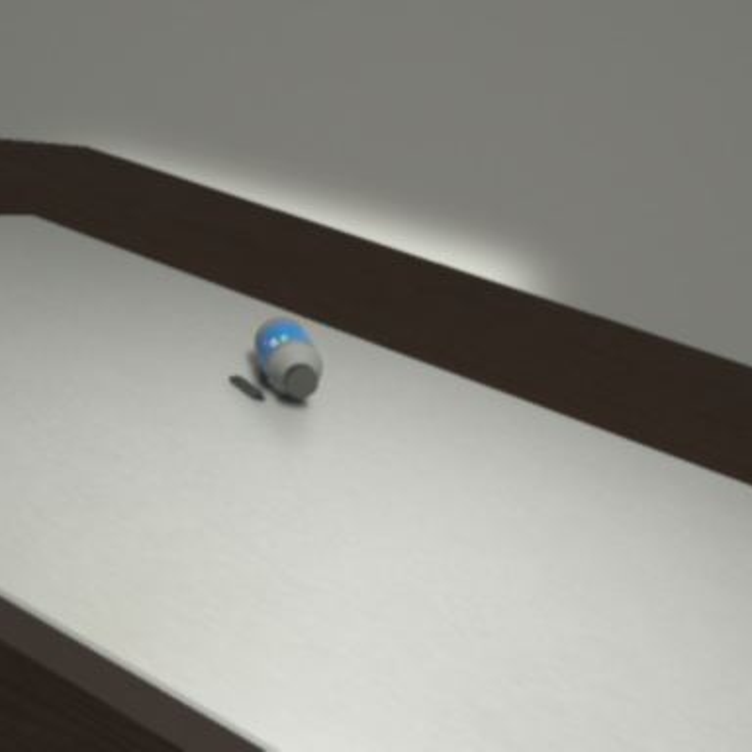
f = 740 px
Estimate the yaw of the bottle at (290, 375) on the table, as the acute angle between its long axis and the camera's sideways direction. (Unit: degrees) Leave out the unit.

72

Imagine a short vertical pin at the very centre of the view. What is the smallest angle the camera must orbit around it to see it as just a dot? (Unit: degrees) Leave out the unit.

71

